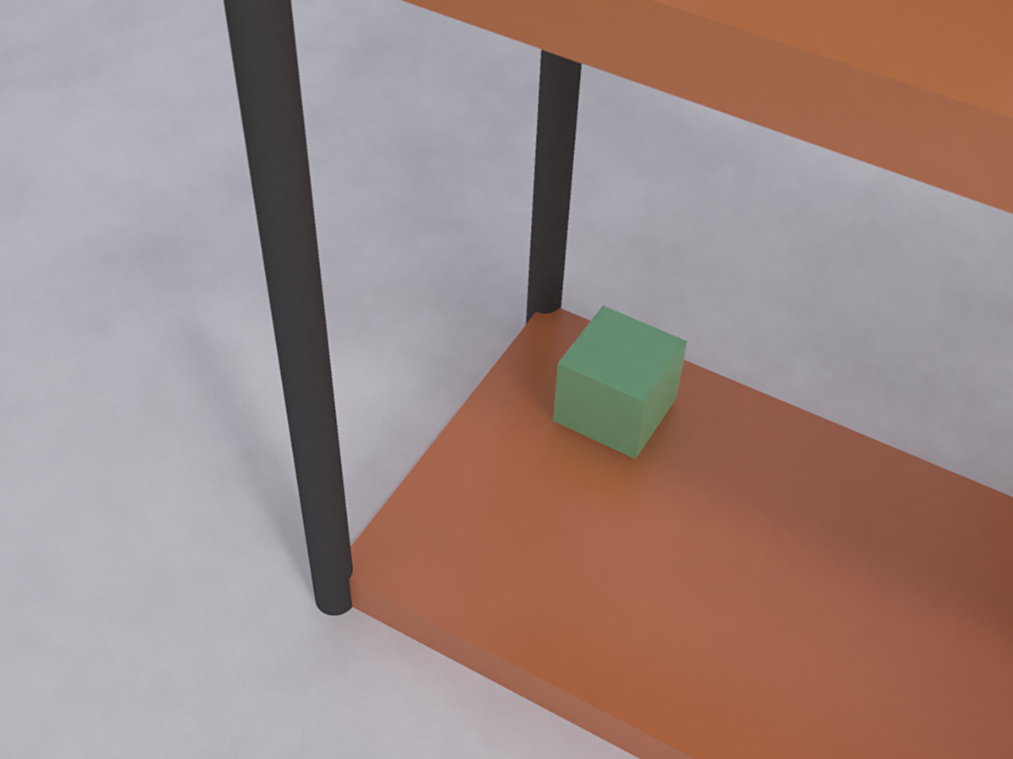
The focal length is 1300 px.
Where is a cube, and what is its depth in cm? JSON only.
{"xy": [618, 380], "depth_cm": 46.4}
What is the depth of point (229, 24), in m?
0.282
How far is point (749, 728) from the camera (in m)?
0.414
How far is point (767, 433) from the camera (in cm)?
49.5
